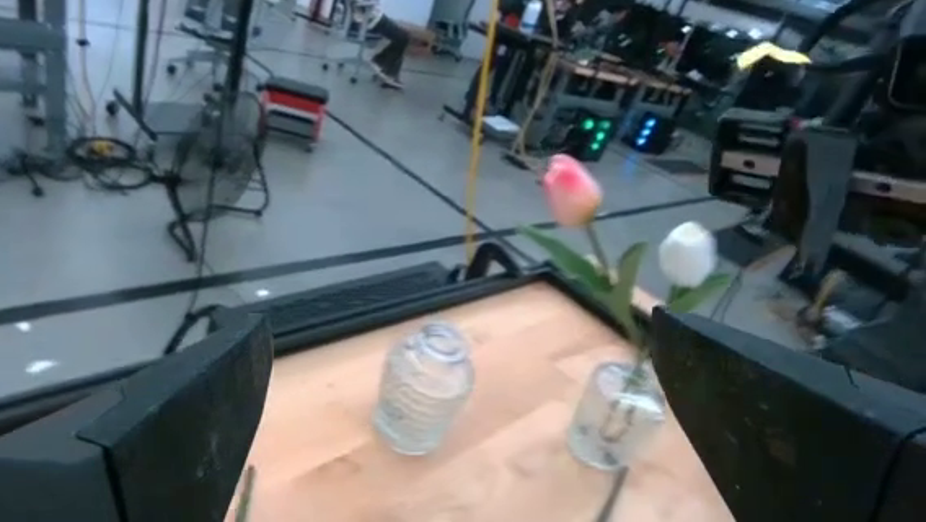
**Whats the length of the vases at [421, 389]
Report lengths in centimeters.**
10.9 cm

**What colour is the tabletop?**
The tabletop is light brown.

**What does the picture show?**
Two clear glass vases stand on a wooden table between dark gripper fingers, one holding flowers, with a cluttered workspace behind.

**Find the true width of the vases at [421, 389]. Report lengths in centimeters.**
6.7 cm

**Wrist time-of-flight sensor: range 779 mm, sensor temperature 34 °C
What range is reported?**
779 mm

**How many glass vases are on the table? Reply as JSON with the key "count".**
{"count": 2}

